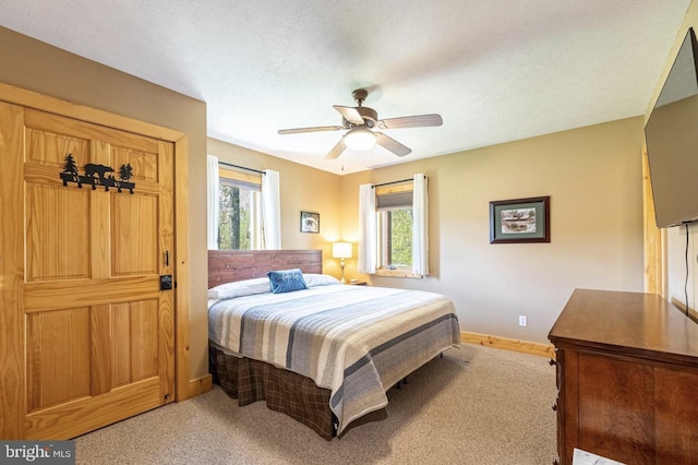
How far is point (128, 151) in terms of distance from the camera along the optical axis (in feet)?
7.59

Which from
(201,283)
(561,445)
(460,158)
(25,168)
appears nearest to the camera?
(561,445)

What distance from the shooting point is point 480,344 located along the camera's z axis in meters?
3.97

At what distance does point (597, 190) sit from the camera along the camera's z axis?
3.30 metres

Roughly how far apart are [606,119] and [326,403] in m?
3.77

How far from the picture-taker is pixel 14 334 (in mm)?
1834

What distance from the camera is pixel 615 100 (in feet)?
9.04

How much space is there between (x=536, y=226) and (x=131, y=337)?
4.13 m

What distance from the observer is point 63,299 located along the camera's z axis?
202cm

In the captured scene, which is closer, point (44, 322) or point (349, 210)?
point (44, 322)

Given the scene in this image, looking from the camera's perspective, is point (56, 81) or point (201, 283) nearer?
point (56, 81)

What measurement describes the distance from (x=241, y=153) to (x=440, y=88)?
2.62 metres

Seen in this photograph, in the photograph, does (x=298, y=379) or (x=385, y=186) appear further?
(x=385, y=186)

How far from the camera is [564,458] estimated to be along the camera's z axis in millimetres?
1168

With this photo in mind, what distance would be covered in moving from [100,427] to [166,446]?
0.59 m

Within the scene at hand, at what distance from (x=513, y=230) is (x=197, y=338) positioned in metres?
3.62

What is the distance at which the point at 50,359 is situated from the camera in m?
1.97

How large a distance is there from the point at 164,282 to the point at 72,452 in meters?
1.13

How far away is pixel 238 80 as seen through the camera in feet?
7.89

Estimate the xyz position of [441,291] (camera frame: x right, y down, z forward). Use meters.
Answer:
(1.29, 0.84, 4.35)

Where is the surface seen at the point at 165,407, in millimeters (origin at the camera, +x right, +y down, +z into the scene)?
(-1443, 1374, 2432)

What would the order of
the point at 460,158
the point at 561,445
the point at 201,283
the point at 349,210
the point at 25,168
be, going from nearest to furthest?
the point at 561,445 < the point at 25,168 < the point at 201,283 < the point at 460,158 < the point at 349,210

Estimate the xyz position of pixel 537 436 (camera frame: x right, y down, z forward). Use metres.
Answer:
(1.25, 1.35, 2.05)
